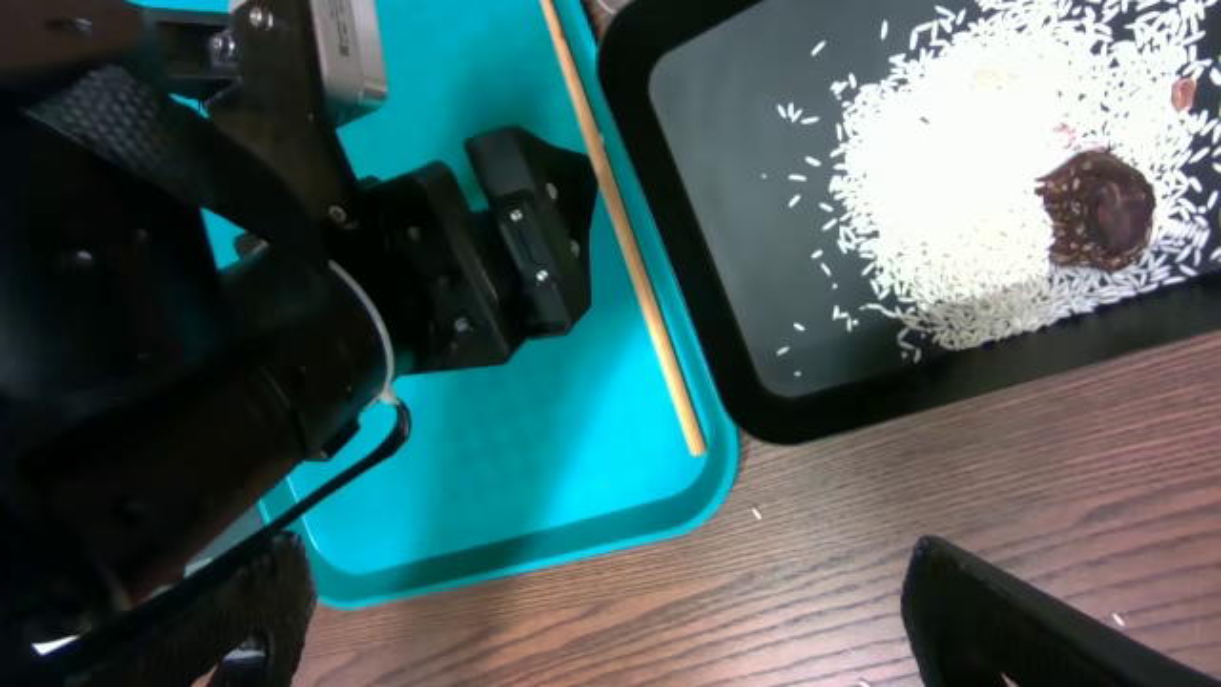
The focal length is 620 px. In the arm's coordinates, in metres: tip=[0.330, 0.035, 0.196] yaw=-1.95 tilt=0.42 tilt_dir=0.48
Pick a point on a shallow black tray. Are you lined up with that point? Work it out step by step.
Shallow black tray: pixel (765, 413)
Going straight down, the gripper lands at: (748, 353)
Error right in the picture ~ 0.009 m
Error up in the picture ~ -0.026 m
Picture right, in the arm's axes = (cos(yaw), sin(yaw)) = (cos(-1.95), sin(-1.95)) = (-0.370, -0.929)
Picture up, in the arm's axes = (-sin(yaw), cos(yaw)) = (0.929, -0.370)
Move = error right * picture right + error up * picture up = 0.009 * (-0.370, -0.929) + (-0.026) * (0.929, -0.370) = (-0.027, 0.001) m
New position = tip + move = (0.330, 0.035) + (-0.027, 0.001) = (0.303, 0.036) m
Distance to move = sqrt((-0.027)**2 + 0.001**2) = 0.027 m
Lined up (within 0.02 m)? 0.027 >= 0.02, so no
